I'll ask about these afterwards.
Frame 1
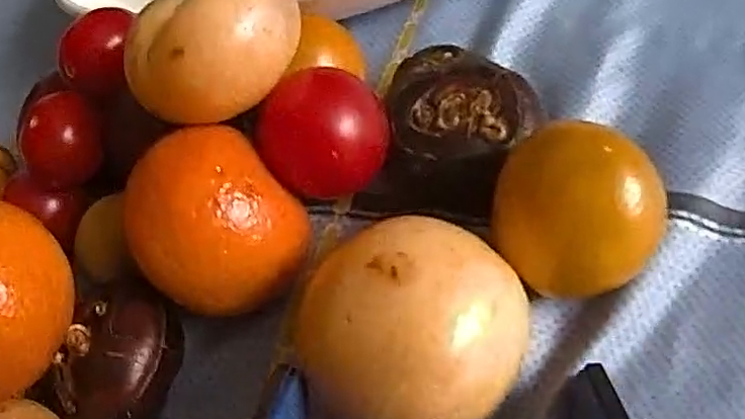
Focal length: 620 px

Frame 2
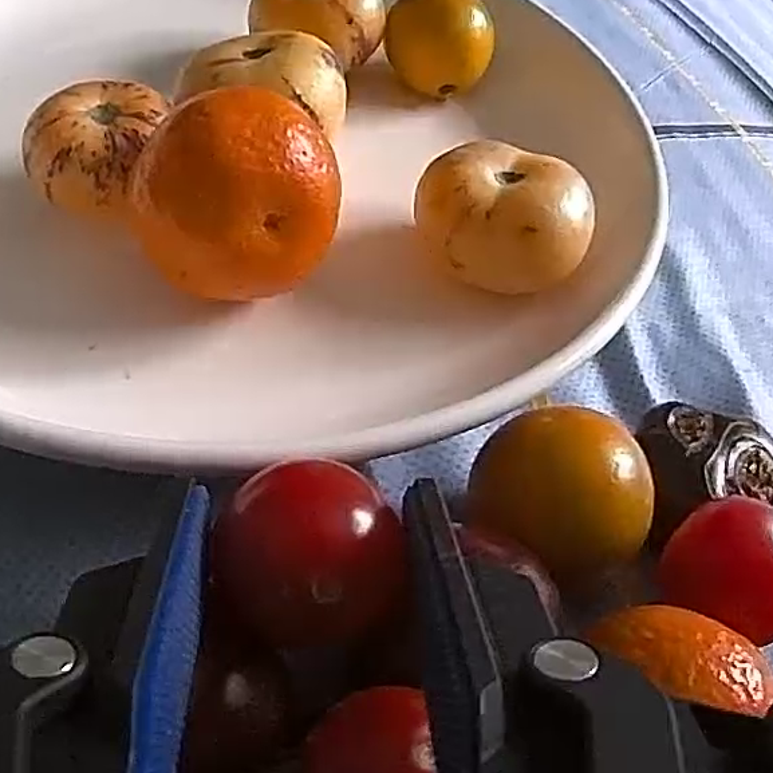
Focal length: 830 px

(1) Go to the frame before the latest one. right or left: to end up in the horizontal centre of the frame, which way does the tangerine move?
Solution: Right.
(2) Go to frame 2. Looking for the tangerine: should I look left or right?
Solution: Left.
